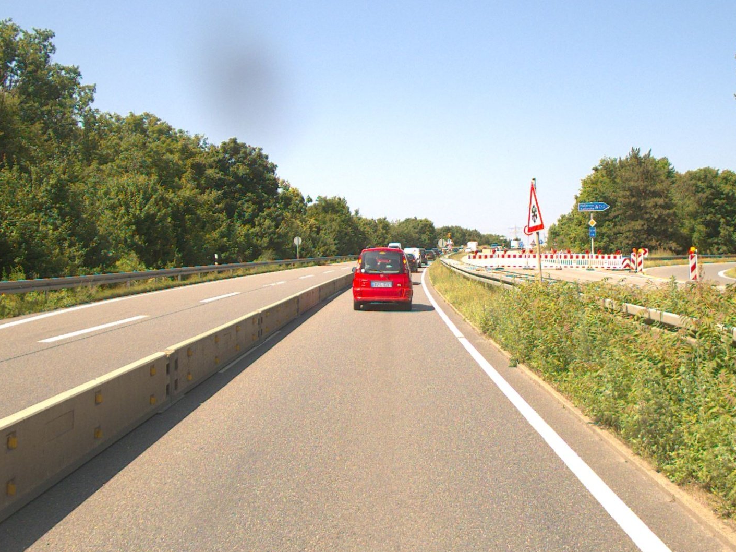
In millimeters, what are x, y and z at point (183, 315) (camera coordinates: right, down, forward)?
(-4440, 914, 20454)

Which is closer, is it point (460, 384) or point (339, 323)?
point (460, 384)

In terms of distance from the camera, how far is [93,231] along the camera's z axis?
3827 centimetres

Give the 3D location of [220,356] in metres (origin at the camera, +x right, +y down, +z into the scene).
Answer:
(-1.85, 0.96, 10.70)

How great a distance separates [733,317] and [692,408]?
1403 millimetres

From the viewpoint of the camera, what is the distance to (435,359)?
12442 millimetres

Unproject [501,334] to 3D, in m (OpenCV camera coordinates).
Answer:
(2.17, 0.91, 13.70)

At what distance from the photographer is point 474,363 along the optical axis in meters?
11.9

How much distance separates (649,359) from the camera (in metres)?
6.92

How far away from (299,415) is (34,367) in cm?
490

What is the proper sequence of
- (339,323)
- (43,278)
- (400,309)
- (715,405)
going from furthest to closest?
(43,278) → (400,309) → (339,323) → (715,405)

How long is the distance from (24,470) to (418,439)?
10.5 feet

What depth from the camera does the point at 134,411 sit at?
7219 millimetres

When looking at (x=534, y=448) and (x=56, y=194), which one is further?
(x=56, y=194)

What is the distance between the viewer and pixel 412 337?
1551 centimetres

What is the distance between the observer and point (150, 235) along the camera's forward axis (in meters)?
46.8

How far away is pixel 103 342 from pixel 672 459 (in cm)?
1088

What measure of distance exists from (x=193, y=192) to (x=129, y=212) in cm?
1348

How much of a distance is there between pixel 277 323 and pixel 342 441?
9.75m

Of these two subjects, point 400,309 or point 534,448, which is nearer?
point 534,448

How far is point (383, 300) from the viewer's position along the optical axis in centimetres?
2235

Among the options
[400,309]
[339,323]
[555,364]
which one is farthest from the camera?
[400,309]

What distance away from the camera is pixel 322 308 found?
23.4 meters
